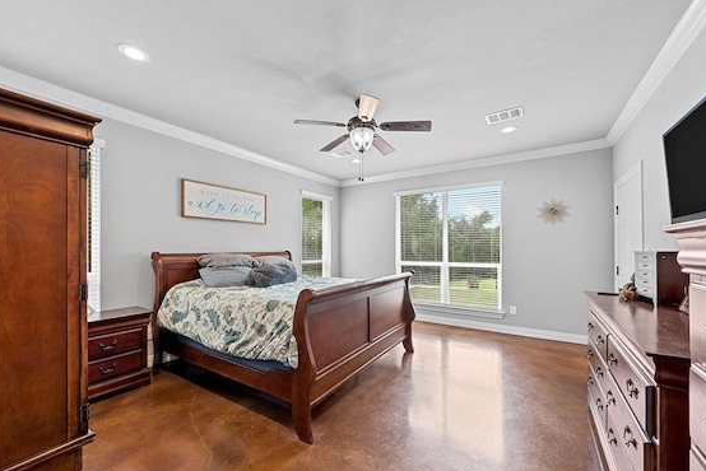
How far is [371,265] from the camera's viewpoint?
5.81m

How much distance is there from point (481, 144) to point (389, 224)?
2096 mm

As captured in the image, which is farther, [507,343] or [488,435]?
[507,343]

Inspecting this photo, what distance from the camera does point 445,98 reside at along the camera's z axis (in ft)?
9.32

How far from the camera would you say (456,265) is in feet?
16.3

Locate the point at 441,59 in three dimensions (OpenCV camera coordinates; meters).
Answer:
(0.62, -1.24, 2.25)

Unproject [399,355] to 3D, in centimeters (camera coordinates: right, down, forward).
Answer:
(55, 143, 360)

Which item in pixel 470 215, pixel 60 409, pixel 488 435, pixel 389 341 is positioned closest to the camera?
pixel 60 409

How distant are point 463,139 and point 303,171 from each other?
2653mm

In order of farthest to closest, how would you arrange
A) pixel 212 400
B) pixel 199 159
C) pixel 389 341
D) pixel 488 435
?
pixel 199 159 → pixel 389 341 → pixel 212 400 → pixel 488 435

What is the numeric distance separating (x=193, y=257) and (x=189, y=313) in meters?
0.91

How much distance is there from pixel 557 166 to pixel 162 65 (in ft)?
14.9

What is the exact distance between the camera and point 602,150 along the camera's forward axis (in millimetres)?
3900

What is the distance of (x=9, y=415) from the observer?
32.7 inches

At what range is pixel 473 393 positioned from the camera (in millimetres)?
2631

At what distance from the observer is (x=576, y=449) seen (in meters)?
1.88

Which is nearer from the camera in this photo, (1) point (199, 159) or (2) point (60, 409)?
(2) point (60, 409)

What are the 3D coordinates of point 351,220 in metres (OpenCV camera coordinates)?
(-0.04, -0.27, 6.09)

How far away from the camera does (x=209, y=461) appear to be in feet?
5.95

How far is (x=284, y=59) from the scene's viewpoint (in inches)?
89.0

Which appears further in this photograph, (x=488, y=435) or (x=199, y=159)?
(x=199, y=159)

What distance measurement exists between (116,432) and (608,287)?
16.9 ft

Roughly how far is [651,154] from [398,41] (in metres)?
2.30
